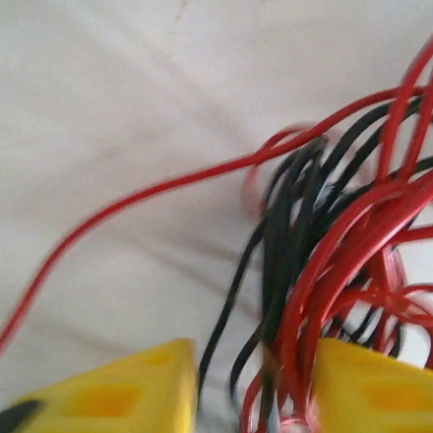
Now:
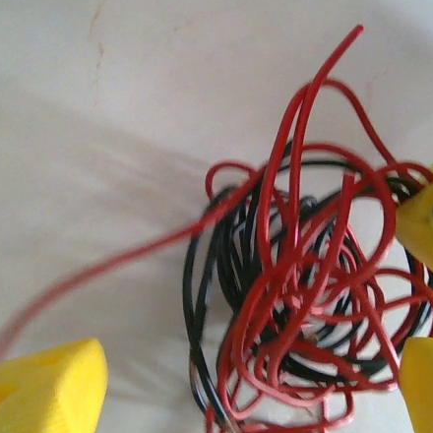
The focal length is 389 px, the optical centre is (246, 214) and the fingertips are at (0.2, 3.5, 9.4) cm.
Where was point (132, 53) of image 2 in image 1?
[215, 13]
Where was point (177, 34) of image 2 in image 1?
[263, 7]
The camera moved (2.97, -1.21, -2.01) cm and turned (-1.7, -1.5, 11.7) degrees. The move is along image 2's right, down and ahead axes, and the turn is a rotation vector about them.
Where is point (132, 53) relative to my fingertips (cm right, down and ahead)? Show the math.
In image 1: (215, 13)
Lens distortion: small
With the camera's turn undone = (215, 13) rotated by (1.7, 1.5, -11.7) degrees = (183, 9)
Disparity in x = 183 − 132 = 51 px
Pixels from centre = 183 − 246 = -63 px
Depth = (focal length × move right − pixels from centre × move ahead) ÷ disparity = (389 × 2.97 − (-63) × (-2.01)) ÷ 51 = (1155.33 − 126.63) ÷ 51 = 1028.7 ÷ 51 = 20.2 cm
Right of the camera ≈ -6.0 cm
Down from the camera ≈ -8.5 cm
Offset = (right, down, depth) − fingertips = (-6.0, -8.5, 20.2) − (0.2, 3.5, 9.4) = (-6.2, -12.0, 10.8) cm
Between the fingers? no
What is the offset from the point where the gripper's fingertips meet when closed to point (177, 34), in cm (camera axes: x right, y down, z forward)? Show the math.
In image 1: (263, 7)
Lens distortion: small
With the camera's turn undone = (263, 7) rotated by (1.7, 1.5, -11.7) degrees = (229, -8)
Disparity in x = 229 − 177 = 52 px
Pixels from centre = 229 − 246 = -17 px
Depth = (focal length × move right − pixels from centre × move ahead) ÷ disparity = (389 × 2.97 − (-17) × (-2.01)) ÷ 52 = (1155.33 − 34.17) ÷ 52 = 1121.16 ÷ 52 = 21.6 cm
Right of the camera = (x − centre x) × depth ÷ focal length = (177 − 246) × 21.6 ÷ 389 = -3.8 cm
Down from the camera = (y − centre y) × depth ÷ focal length = (34 − 214) × 21.6 ÷ 389 = -10.0 cm
Offset = (right, down, depth) − fingertips = (-3.8, -10.0, 21.6) − (0.2, 3.5, 9.4) = (-4.0, -13.5, 12.2) cm
Between the fingers? no
